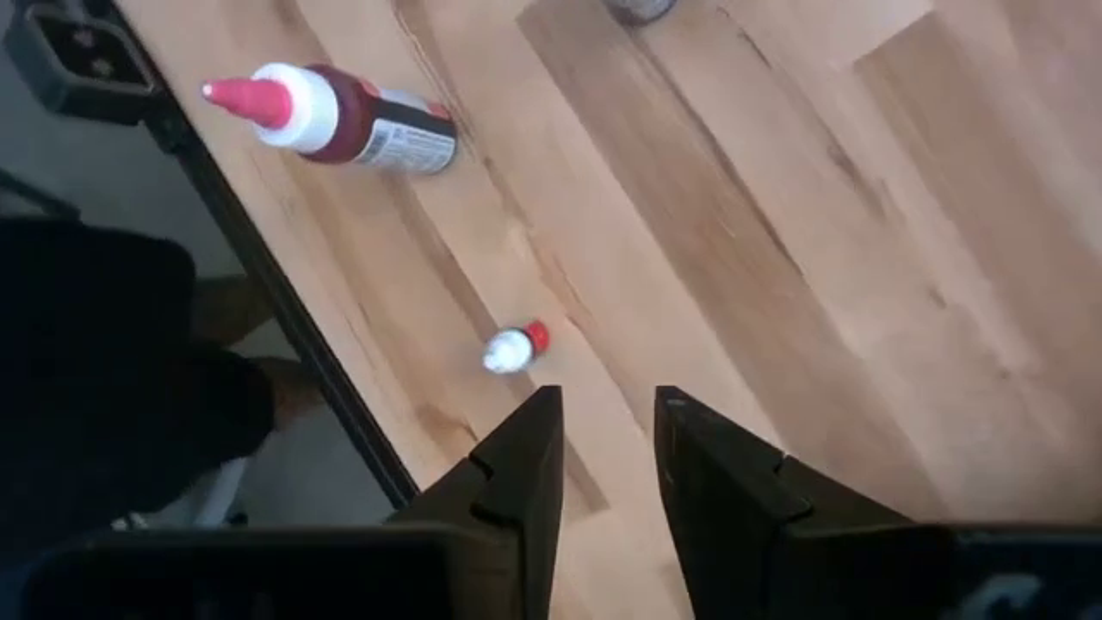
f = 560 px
Measure the width of the small white-capped bottle at <513, 350> from the image. [cm] Round it.

~2 cm

How far apart, point to point, are the small white-capped bottle at <513, 350> and the red-capped bottle at <336, 119>? [cm] Round it.

~11 cm

Which object, the red-capped bottle at <336, 119> or the small white-capped bottle at <513, 350>, has more distance to the camera?

the small white-capped bottle

